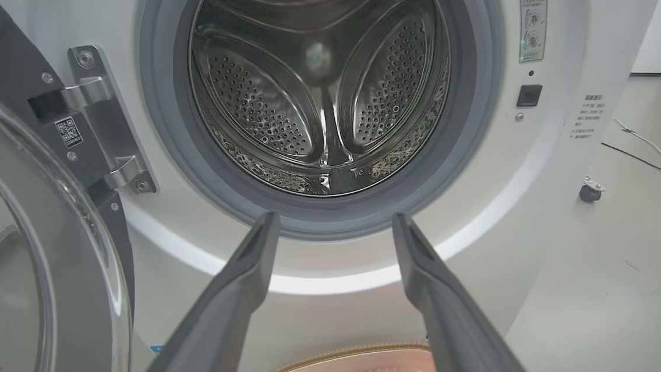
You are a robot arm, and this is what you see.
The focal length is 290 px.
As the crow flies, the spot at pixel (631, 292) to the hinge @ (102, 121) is 95.4cm.
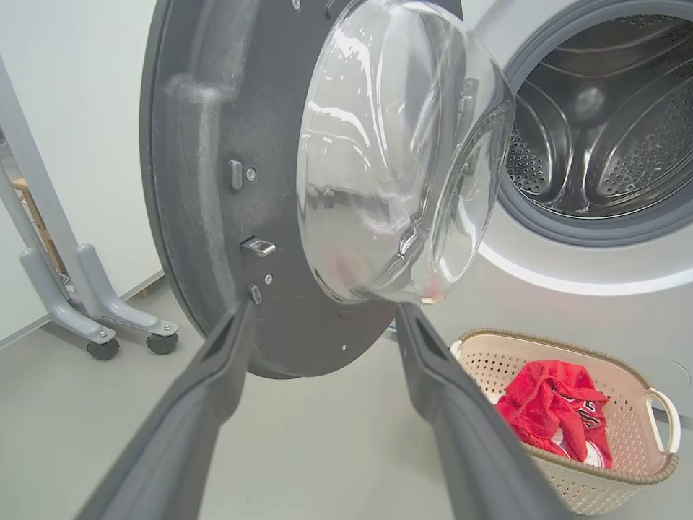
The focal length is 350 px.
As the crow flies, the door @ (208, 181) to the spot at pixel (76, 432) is 63.6cm.
